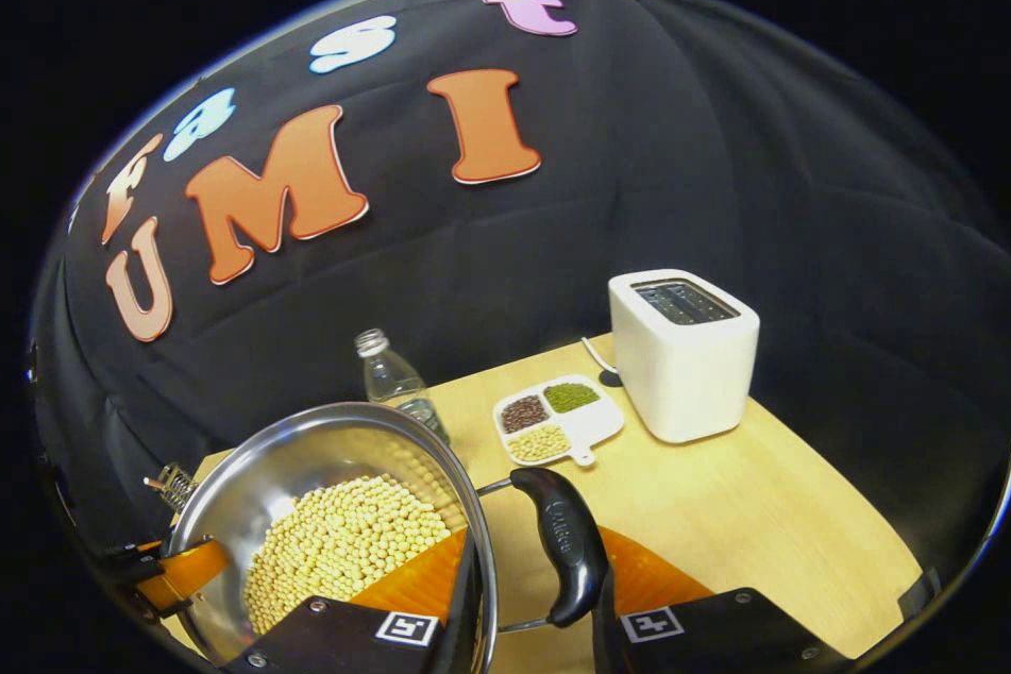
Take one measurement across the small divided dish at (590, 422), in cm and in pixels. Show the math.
True size ≈ 16.1 cm
Opposite edges: (503, 446), (617, 405)
Size in the image = √((617 − 503)² + (446 − 405)²) = 121 px
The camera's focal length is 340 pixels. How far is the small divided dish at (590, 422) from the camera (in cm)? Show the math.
Distance = focal length × true size ÷ size in the image = 340 × 16.1 ÷ 121 = 45.2 cm
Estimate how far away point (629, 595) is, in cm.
7.7
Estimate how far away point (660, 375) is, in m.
0.325
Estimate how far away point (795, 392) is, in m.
0.622
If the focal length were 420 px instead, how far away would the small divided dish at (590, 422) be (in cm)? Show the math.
Distance = focal length × true size ÷ size in the image = 420 × 16.1 ÷ 121 = 55.9 cm
